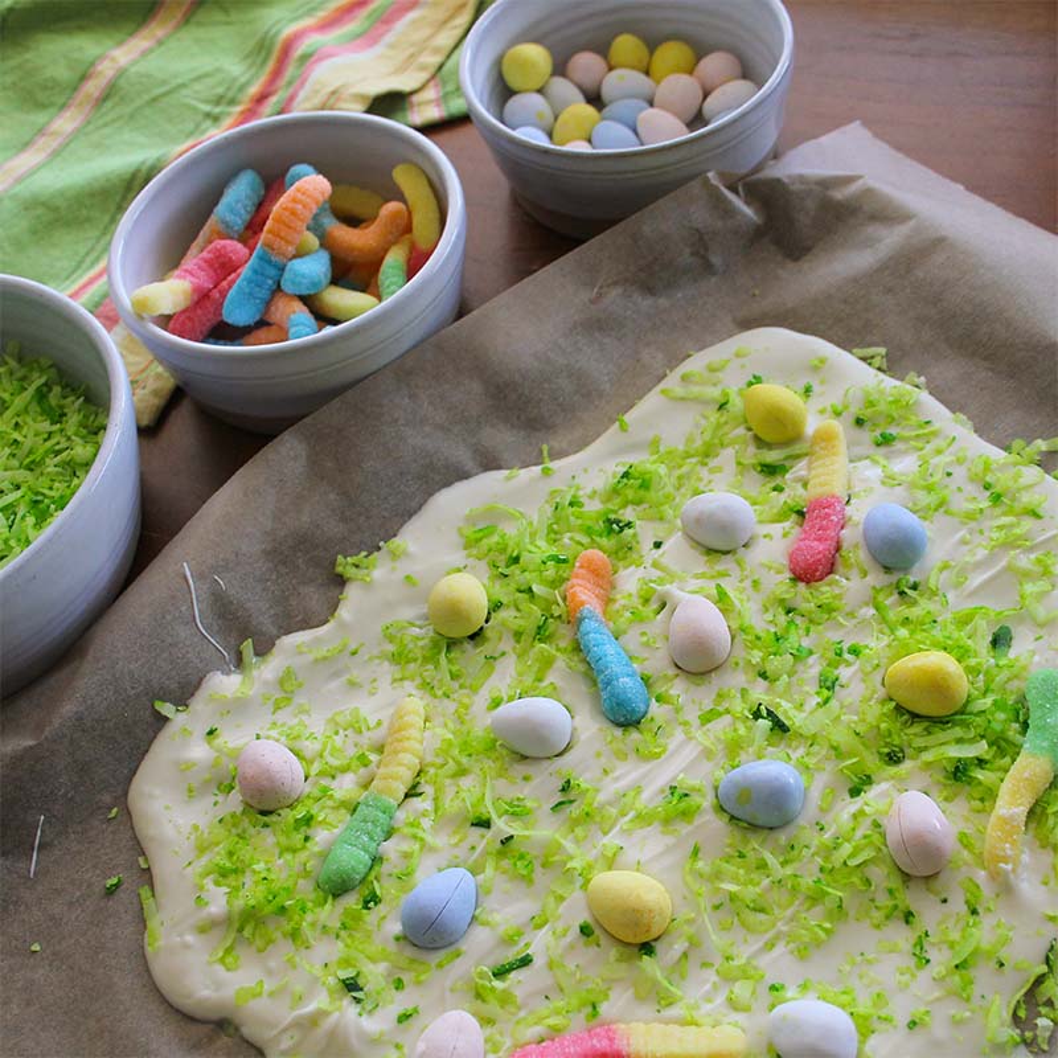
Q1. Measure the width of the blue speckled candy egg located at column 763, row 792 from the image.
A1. 17 millimeters.

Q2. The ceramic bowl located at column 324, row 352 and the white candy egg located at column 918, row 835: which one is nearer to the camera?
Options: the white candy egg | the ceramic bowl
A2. the white candy egg

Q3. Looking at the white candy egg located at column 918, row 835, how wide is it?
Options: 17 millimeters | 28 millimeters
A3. 17 millimeters

